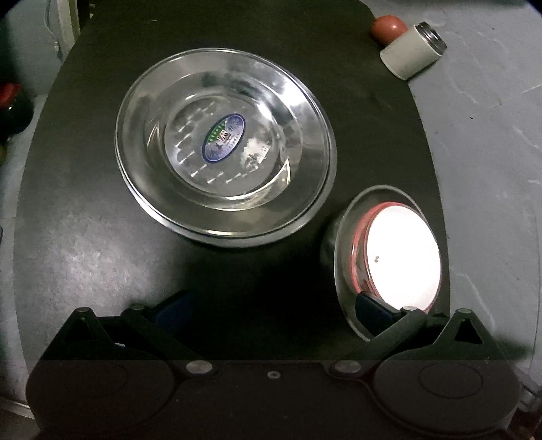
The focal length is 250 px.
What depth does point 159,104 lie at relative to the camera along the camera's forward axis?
153mm

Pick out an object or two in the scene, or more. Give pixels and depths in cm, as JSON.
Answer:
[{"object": "nested bowls", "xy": [386, 257], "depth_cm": 16.5}]

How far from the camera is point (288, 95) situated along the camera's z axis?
0.196 m

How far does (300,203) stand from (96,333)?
157 mm

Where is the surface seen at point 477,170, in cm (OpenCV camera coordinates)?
(29.0, -9.0, 27.2)

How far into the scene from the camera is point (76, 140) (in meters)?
0.141

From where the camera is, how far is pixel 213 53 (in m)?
0.163

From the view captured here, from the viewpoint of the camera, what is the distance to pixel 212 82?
0.174 m

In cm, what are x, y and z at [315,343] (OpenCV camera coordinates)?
(3.4, 9.4, 19.9)

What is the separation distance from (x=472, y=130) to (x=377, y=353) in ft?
1.240

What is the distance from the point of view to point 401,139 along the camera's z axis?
302 mm

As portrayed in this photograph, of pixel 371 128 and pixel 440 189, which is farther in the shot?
pixel 440 189

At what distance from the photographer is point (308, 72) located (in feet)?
0.813

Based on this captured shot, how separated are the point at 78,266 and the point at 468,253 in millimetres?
447

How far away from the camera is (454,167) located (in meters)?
0.309

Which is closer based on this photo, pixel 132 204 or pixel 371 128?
pixel 132 204

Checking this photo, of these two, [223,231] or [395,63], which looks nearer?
[223,231]

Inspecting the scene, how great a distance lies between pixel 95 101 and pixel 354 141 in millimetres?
258
